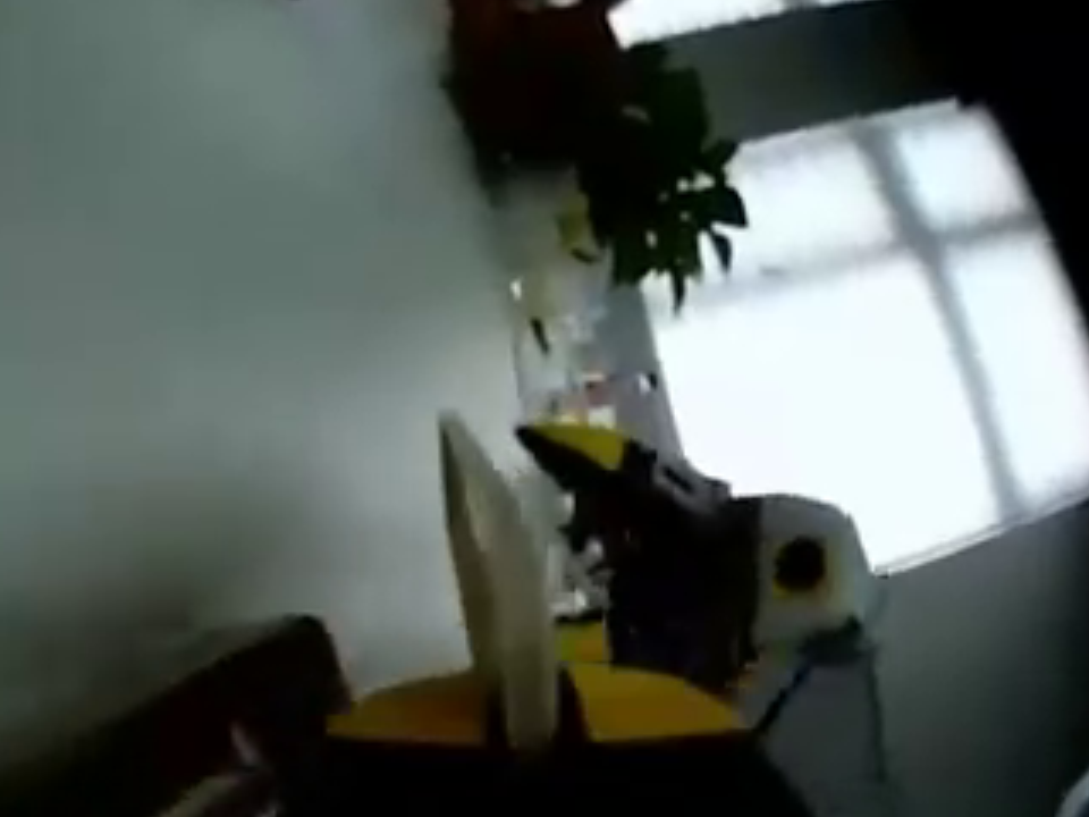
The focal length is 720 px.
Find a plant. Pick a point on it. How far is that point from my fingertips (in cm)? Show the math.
Where the fingertips would meet: pixel (526, 626), depth ≈ 12.4 cm
Plant: pixel (661, 199), depth ≈ 95.8 cm
Ahead = object depth - fingertip depth = 95.8 - 12.4 = 83.4 cm
Right of the fingertips ≈ 16.9 cm
Down from the fingertips ≈ -25.9 cm
Straight-line distance = √(ahead² + right² + down²) = √(83.4² + 16.9² + (-25.9)²) = 88.9 cm
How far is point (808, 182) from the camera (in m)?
2.578
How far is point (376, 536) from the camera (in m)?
0.368
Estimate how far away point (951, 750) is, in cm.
196.5
